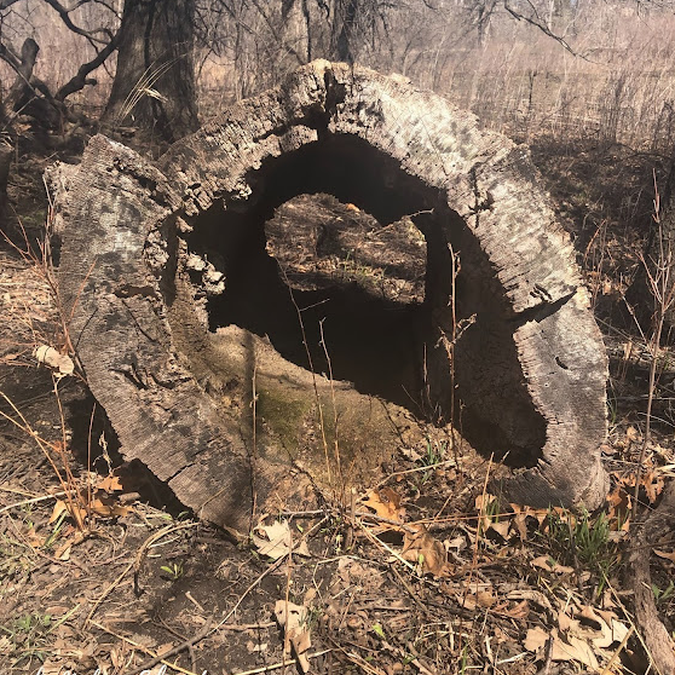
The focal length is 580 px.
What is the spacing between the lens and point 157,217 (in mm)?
2154

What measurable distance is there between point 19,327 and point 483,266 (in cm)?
293

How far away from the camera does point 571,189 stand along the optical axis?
6163 mm

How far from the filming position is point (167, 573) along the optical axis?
219cm

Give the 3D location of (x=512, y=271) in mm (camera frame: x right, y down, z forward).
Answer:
(634, -240, 2093)

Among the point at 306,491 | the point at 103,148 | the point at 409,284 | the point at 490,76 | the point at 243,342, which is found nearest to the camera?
the point at 103,148

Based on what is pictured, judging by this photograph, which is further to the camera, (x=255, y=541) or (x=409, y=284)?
(x=409, y=284)

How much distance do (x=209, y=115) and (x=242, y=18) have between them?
1.23 metres

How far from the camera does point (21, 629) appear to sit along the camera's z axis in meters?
1.91

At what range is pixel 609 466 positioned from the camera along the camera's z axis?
2700mm

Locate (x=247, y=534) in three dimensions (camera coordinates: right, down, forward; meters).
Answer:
(-0.36, 0.78, 2.33)

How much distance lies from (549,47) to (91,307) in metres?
12.0

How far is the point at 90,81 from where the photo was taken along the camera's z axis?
22.5 ft

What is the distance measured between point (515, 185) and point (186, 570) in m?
1.87

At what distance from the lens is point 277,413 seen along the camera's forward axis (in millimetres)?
2787

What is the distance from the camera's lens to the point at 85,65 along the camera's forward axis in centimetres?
670

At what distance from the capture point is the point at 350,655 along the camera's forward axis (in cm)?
190

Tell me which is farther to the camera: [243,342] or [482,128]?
[243,342]

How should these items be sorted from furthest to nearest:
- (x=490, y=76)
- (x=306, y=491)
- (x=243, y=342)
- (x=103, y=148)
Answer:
(x=490, y=76)
(x=243, y=342)
(x=306, y=491)
(x=103, y=148)

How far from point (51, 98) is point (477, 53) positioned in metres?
7.29

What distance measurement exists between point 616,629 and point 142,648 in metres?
1.58

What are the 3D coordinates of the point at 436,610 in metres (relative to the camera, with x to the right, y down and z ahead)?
(0.35, 0.96, 2.05)
